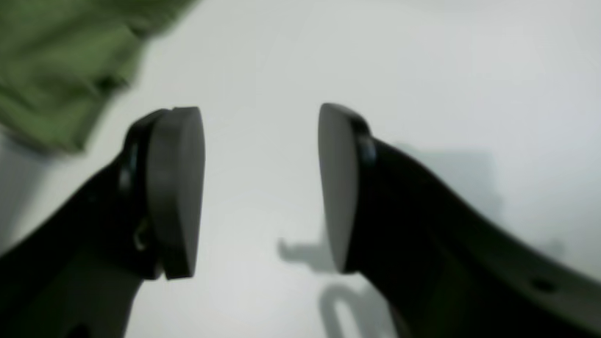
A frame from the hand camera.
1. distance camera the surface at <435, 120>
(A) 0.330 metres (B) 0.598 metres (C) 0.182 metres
(A)
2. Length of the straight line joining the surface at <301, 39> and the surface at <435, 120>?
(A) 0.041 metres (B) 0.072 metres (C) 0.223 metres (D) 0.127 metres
(D)
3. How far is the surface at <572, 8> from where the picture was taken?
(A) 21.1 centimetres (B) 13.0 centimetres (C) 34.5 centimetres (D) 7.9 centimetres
(C)
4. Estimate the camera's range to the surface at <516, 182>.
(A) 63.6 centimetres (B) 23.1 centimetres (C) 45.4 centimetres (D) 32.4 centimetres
(D)
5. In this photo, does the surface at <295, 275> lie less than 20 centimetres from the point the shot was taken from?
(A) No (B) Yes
(A)
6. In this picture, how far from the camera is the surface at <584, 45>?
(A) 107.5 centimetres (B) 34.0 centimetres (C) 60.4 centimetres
(B)
